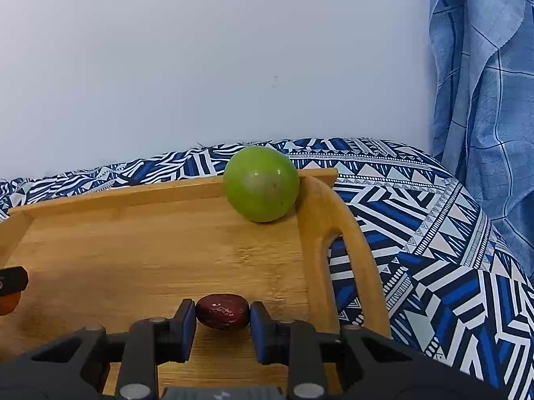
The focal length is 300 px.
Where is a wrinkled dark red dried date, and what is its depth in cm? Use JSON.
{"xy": [225, 312], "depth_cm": 13.8}
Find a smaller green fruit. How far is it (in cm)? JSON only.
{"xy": [261, 182], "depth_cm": 20.6}
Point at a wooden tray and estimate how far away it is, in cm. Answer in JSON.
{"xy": [114, 258], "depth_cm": 23.4}
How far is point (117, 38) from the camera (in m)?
0.320
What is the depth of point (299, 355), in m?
0.073
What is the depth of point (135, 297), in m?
0.201
